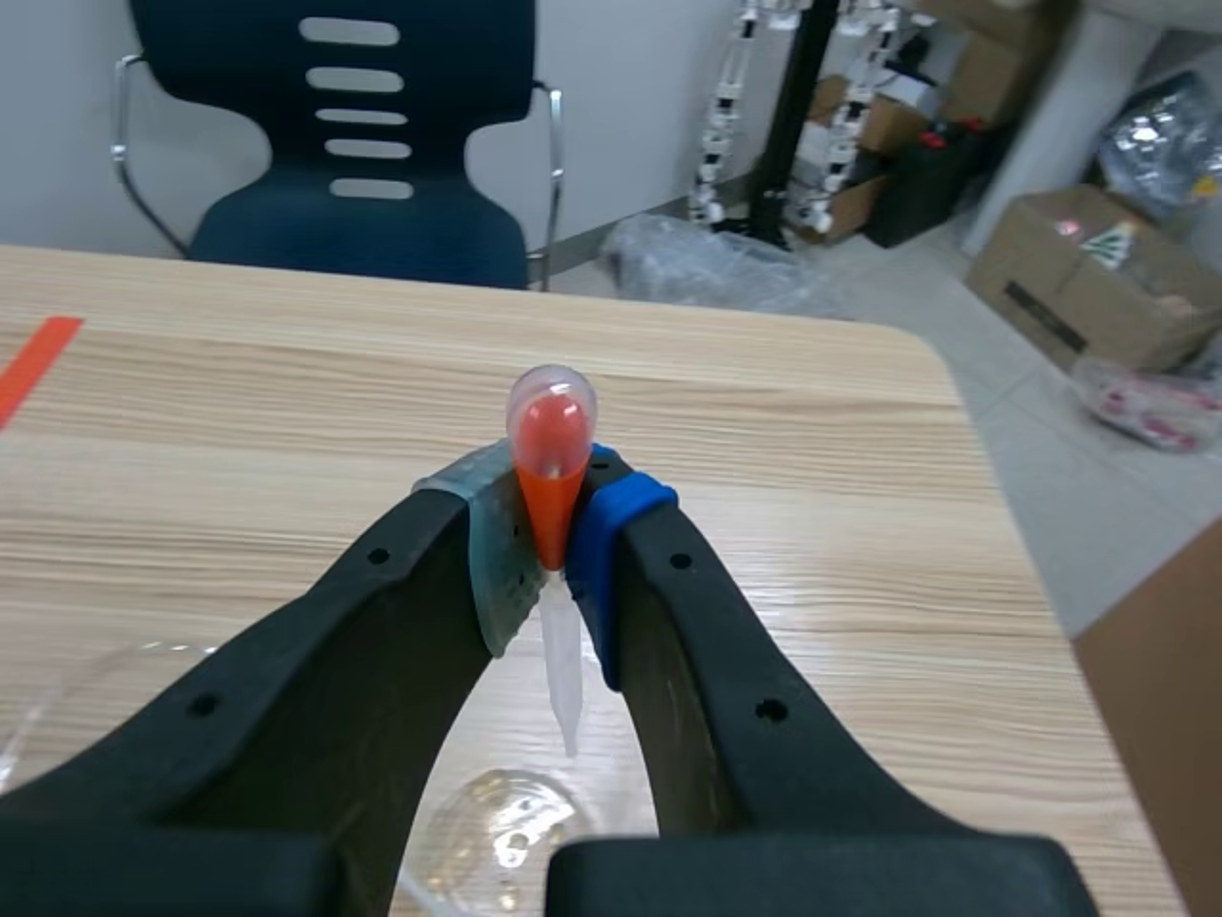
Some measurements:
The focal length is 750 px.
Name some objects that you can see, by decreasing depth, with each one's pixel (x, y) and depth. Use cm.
1. brown cardboard box: [852, 207]; 192.1 cm
2. brown cardboard box: [890, 125]; 188.0 cm
3. brown cardboard box: [1005, 56]; 180.2 cm
4. clear plastic bag: [1161, 155]; 170.5 cm
5. clear plastic bag: [652, 258]; 162.8 cm
6. clear plastic bag: [1167, 413]; 160.7 cm
7. brown cardboard box: [1154, 314]; 155.7 cm
8. dark blue chair: [369, 109]; 95.6 cm
9. brown cardboard box: [1152, 665]; 65.0 cm
10. orange tape strip: [54, 335]; 41.2 cm
11. clear plastic cup: [98, 696]; 28.8 cm

